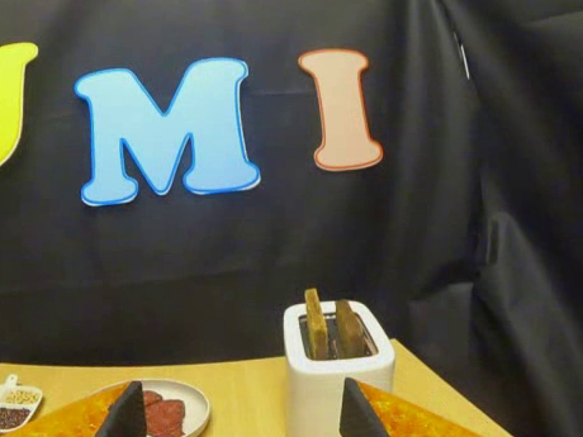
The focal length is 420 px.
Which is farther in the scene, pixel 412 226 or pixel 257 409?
pixel 412 226

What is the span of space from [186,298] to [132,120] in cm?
44.3

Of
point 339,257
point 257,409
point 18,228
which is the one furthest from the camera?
point 339,257

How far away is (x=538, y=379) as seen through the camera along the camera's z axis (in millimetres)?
671

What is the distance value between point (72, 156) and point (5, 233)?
0.242 metres

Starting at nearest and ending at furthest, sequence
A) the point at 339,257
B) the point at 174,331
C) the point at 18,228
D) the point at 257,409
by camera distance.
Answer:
the point at 257,409
the point at 18,228
the point at 174,331
the point at 339,257

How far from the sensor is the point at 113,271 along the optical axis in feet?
2.546

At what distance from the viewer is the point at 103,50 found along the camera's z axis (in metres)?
0.736

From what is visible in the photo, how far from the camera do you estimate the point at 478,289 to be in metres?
0.879

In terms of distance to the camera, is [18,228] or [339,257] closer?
[18,228]

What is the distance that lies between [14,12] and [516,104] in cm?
117.8

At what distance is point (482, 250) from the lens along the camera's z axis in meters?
0.891

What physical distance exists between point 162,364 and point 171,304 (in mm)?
167

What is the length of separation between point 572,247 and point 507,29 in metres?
0.554

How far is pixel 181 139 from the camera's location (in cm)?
79.9

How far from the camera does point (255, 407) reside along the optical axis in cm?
55.9

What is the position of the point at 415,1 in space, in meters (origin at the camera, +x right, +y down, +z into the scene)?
(0.358, -0.670, 0.923)

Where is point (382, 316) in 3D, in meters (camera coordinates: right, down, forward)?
(0.230, 0.274, 0.964)

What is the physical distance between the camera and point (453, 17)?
0.872 meters

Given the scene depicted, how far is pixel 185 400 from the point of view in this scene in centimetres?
56.0

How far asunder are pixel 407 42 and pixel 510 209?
53.7 cm

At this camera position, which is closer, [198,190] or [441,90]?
[198,190]

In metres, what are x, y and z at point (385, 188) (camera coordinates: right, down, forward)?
(0.226, -0.081, 0.942)
